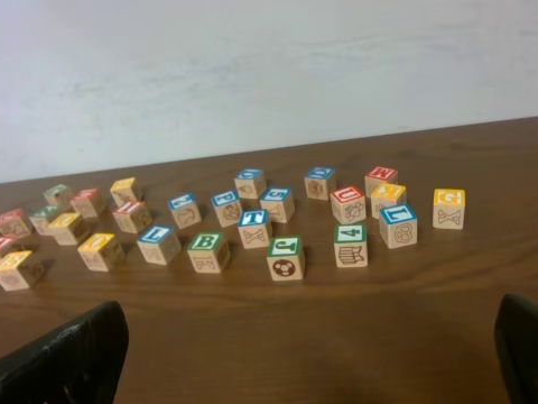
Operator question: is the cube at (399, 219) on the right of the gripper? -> Yes
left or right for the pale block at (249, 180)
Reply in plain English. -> I'm going with left.
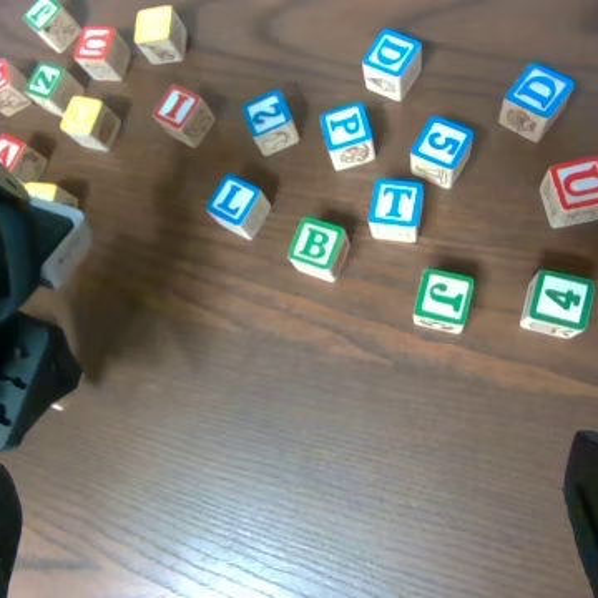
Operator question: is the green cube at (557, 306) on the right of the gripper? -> Yes
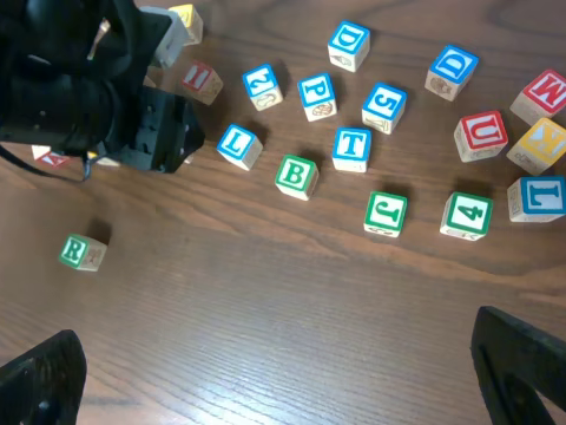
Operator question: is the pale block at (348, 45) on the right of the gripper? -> Yes
